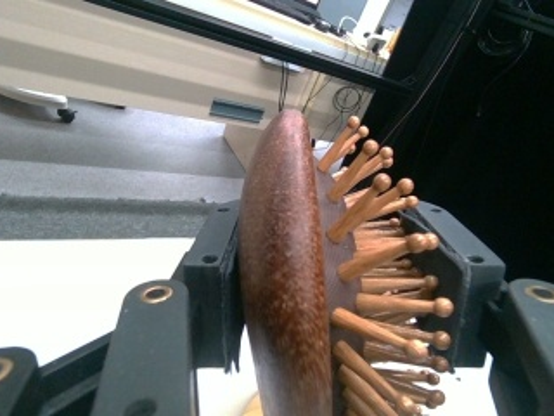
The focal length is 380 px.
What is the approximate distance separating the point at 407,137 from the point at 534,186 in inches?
16.50

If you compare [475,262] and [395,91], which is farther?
[395,91]

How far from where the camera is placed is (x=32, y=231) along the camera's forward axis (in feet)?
3.670

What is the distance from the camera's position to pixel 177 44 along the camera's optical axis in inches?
46.54

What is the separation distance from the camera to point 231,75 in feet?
4.322

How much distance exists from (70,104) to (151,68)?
76.5cm

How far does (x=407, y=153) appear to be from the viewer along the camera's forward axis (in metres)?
1.354

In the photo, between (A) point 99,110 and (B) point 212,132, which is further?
(B) point 212,132

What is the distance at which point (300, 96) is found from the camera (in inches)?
58.29

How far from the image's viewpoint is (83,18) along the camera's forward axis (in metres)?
1.046

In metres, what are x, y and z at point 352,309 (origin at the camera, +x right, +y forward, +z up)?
(0.019, 0.092, -0.025)

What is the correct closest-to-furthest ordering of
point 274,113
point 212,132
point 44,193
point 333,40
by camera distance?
point 44,193, point 333,40, point 274,113, point 212,132

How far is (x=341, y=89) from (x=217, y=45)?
1.819 feet

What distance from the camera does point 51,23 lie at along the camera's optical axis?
1029 millimetres

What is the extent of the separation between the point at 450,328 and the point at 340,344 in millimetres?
26

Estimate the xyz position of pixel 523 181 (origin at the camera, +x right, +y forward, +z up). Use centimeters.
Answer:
(77.4, 114.8, 8.4)

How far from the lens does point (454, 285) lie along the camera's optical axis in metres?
0.084
